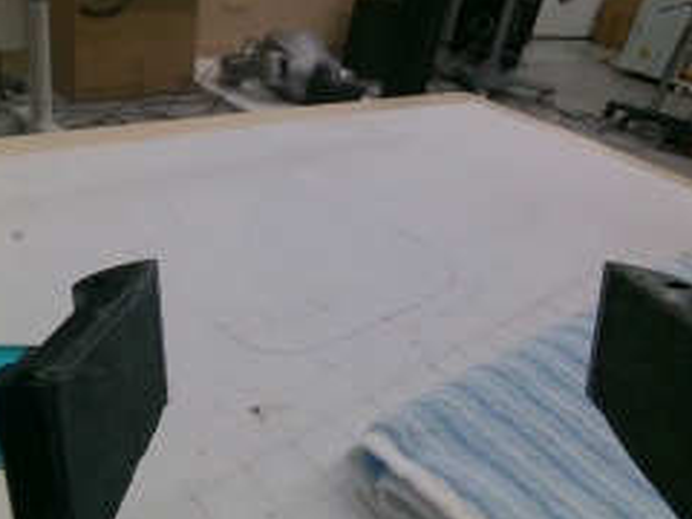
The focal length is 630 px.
Along the camera's viewing axis, the towel at (x=601, y=488) is 223 millimeters out.
Between the towel at (x=601, y=488) and the spot at pixel (x=650, y=125), the distance is 3687 millimeters.
From where the picture was taken, the spot at pixel (x=269, y=252) is about 322 millimeters away.
